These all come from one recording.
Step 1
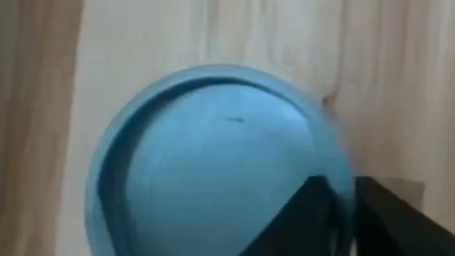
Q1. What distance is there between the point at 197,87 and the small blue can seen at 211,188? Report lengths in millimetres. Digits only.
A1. 24

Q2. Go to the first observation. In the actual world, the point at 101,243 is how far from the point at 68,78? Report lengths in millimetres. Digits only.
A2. 85

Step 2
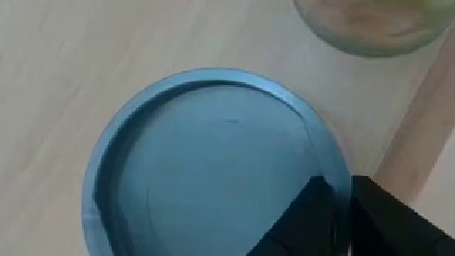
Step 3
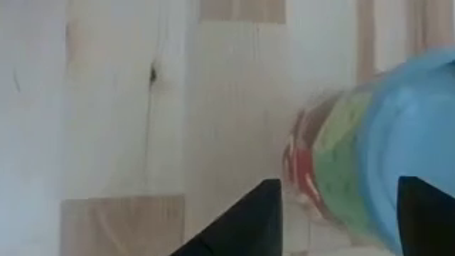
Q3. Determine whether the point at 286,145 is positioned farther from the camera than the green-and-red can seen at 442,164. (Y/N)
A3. Y

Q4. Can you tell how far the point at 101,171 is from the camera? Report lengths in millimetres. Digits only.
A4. 182

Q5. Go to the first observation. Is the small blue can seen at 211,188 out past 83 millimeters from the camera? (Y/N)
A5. Y

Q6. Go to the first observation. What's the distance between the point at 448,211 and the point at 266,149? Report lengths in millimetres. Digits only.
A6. 72

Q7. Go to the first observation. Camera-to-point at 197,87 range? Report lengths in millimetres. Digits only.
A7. 111

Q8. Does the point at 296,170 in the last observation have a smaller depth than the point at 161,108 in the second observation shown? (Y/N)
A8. N

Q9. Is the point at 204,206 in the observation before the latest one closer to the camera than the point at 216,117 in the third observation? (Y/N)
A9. Y

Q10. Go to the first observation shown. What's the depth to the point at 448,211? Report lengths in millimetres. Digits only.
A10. 138

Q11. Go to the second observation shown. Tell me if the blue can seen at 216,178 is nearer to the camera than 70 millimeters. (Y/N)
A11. N

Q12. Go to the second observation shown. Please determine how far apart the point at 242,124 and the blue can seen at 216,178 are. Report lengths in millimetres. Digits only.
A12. 15

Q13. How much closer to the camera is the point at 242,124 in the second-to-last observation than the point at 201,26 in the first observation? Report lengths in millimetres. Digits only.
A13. 45

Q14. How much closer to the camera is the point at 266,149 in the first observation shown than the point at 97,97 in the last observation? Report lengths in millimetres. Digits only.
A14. 78

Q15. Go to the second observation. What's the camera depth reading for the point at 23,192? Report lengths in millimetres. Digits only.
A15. 185

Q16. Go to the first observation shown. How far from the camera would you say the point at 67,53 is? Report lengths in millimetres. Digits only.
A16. 180

